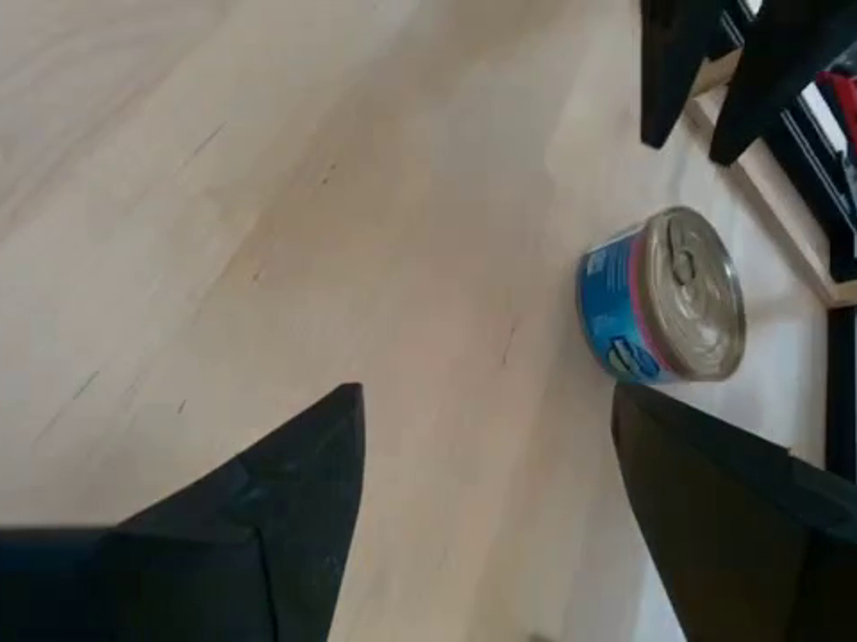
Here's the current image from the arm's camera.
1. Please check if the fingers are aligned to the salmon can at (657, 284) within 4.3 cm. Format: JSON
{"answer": false}
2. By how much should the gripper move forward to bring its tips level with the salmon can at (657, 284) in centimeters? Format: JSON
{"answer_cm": 15.0}
